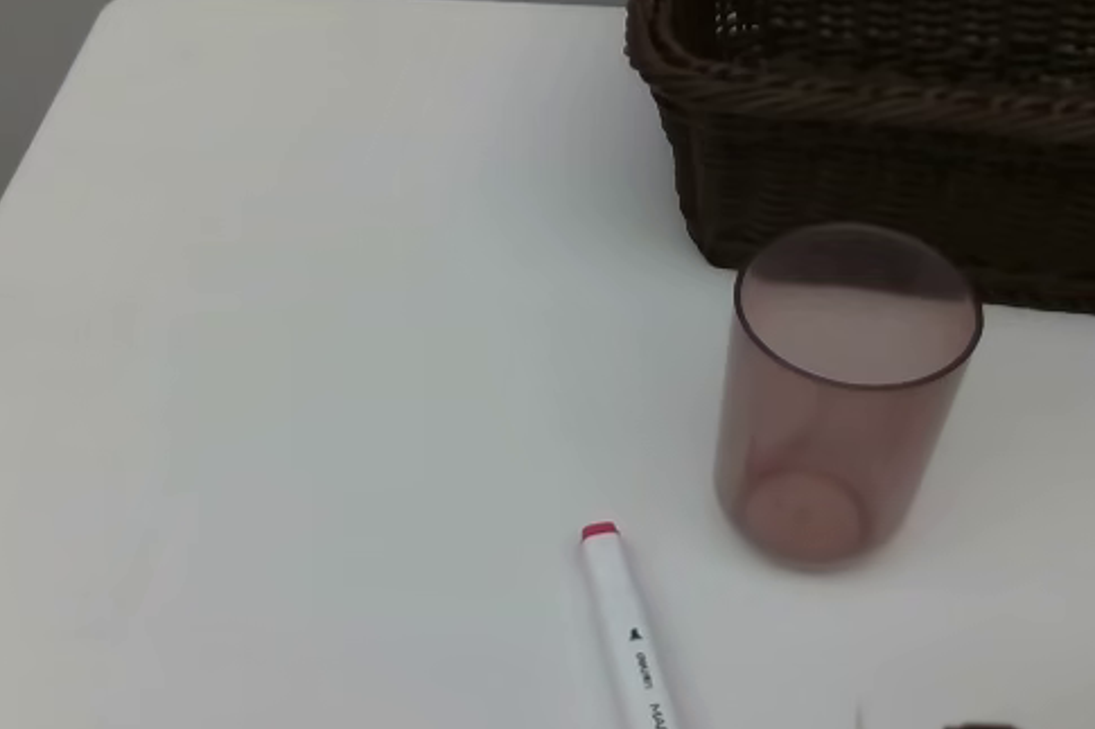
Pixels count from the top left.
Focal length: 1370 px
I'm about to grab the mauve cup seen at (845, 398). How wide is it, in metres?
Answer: roughly 0.060 m
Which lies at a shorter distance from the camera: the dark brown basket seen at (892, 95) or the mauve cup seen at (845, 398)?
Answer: The mauve cup is nearer the lens.
